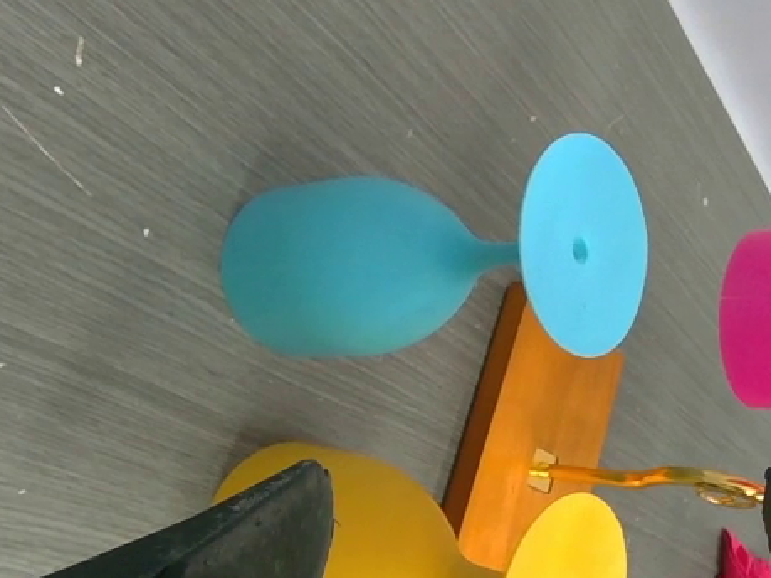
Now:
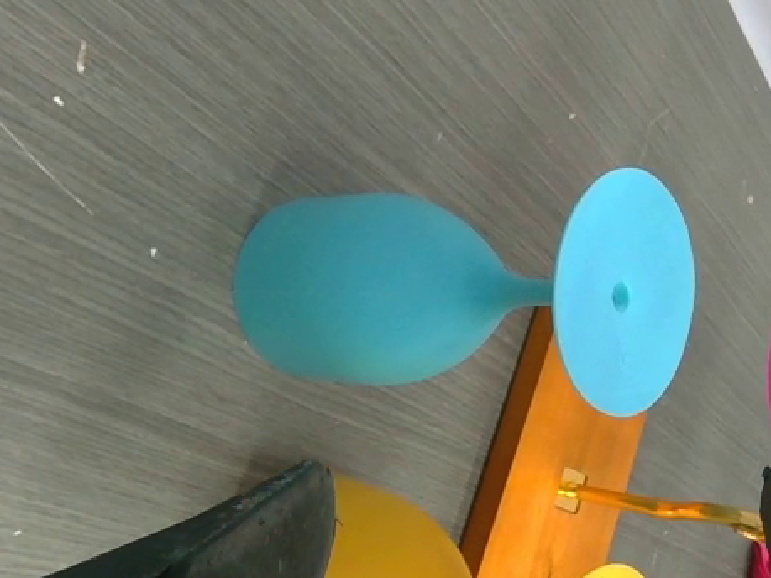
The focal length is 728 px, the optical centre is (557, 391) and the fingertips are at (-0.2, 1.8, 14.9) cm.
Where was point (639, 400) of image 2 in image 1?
[602, 343]
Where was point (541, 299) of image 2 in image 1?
[509, 260]
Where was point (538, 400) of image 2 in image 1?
[508, 383]
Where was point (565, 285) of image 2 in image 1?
[529, 237]
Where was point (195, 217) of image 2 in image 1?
[185, 201]
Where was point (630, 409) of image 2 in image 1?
[595, 350]
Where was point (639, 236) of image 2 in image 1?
[594, 194]
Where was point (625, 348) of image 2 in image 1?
[586, 297]
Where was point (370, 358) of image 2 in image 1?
[350, 326]
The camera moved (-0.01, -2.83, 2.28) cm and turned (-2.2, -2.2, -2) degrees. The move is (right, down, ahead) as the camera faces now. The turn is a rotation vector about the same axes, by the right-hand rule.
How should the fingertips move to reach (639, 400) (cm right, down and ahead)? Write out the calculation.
In image 1: (602, 343)
Lens distortion: small
Corrected for the turn = (602, 343) rotated by (2.2, 2.2, 2) degrees = (632, 317)
Shift in y = 317 - 400 = -83 px
Pixels from centre = 317 - 391 = -74 px
Depth = (focal length * move down - pixels from centre * move ahead) / shift = (728 * (-2.83) - (-74) * 2.28) / (-83) = (-2060.24 - (-168.72)) / (-83) = -1891.52 / (-83) = 22.8 cm
Right of the camera = (x - centre x) * depth / focal length = (639 - 557) * 22.8 / 728 = 2.6 cm
Down from the camera = (y - centre y) * depth / focal length = (400 - 391) * 22.8 / 728 = 0.3 cm
From the fingertips = (right, down, depth) - fingertips = (2.6, 0.3, 22.8) - (-0.2, 1.8, 14.9) = (2.8, -1.5, 7.9) cm
If I closed now, would that point be between the fingertips? no
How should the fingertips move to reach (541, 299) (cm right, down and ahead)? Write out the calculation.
In image 1: (509, 260)
Lens distortion: small
Corrected for the turn = (509, 260) rotated by (2.2, 2.2, 2) degrees = (542, 230)
Shift in y = 230 - 299 = -69 px
Pixels from centre = 230 - 391 = -161 px
Depth = (focal length * move down - pixels from centre * move ahead) / shift = (728 * (-2.83) - (-161) * 2.28) / (-69) = (-2060.24 - (-367.08)) / (-69) = -1693.16 / (-69) = 24.5 cm
Right of the camera = (x - centre x) * depth / focal length = (541 - 557) * 24.5 / 728 = -0.5 cm
Down from the camera = (y - centre y) * depth / focal length = (299 - 391) * 24.5 / 728 = -3.1 cm
From the fingertips = (right, down, depth) - fingertips = (-0.5, -3.1, 24.5) - (-0.2, 1.8, 14.9) = (-0.3, -4.9, 9.6) cm
If I closed now, would that point be between the fingertips? no
